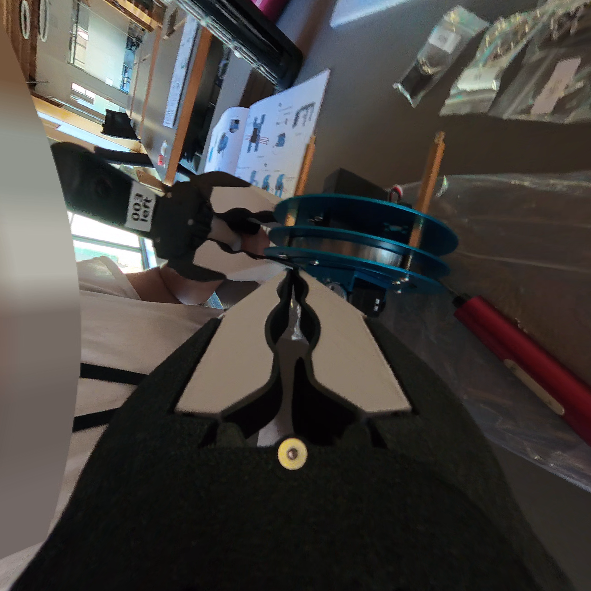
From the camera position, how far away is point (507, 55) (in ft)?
0.539

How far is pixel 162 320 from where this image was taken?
359 mm

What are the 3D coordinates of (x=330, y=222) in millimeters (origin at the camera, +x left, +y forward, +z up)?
(-20, 138, 41)

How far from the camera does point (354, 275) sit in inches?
5.37

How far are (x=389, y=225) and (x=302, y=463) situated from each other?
4.48 inches

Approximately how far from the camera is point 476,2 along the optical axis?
18.6cm

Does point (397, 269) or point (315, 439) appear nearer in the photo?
point (397, 269)

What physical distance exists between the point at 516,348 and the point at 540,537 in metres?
0.100

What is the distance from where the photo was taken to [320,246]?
0.422 feet

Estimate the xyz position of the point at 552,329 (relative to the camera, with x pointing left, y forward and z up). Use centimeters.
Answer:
(-14.3, 13.8, -1.9)

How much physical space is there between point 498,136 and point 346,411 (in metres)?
0.210

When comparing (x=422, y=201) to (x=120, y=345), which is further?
(x=120, y=345)

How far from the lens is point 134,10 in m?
4.518

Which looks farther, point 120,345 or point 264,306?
point 120,345

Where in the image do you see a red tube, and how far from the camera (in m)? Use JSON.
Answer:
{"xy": [524, 358], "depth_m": 0.135}

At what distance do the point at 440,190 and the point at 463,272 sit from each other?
6.7 centimetres

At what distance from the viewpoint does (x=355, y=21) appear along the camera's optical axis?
0.926ft

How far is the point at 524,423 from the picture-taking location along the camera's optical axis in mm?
142
